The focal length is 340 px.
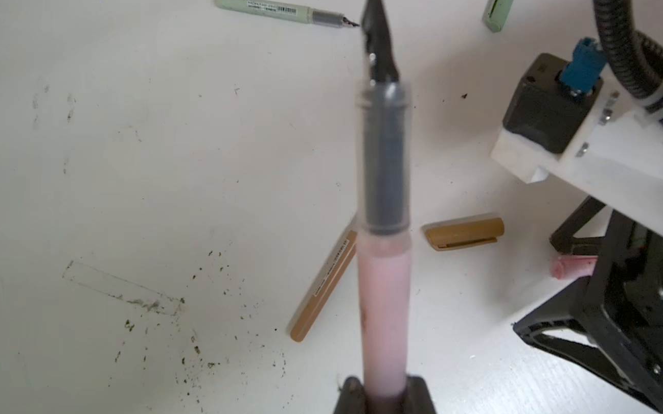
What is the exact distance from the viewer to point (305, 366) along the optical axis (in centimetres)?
23.6

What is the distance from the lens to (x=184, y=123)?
28.7cm

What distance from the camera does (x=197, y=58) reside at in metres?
0.30

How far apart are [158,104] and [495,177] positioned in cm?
27.1

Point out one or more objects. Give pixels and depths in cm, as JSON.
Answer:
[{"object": "green pen", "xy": [277, 8], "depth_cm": 29.5}, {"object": "pink pen", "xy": [382, 278], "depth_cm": 7.3}]

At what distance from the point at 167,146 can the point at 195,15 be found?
113 mm

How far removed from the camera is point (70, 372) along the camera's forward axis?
25.4 cm

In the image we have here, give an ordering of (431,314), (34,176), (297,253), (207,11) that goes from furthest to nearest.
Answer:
(207,11), (34,176), (297,253), (431,314)

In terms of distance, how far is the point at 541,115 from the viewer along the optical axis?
13.9cm

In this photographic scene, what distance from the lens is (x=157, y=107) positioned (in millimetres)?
293

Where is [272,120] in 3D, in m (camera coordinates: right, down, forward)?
(-0.044, -0.064, 0.280)

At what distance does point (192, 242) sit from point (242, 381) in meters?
0.10

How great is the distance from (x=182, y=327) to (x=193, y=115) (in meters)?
0.15

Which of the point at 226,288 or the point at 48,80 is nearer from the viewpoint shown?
the point at 226,288

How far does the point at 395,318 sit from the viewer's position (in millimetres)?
76

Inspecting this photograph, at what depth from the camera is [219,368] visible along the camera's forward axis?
0.795 ft

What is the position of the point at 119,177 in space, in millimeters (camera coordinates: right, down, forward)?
(-153, -21, 282)

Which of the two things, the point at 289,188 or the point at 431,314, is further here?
the point at 289,188
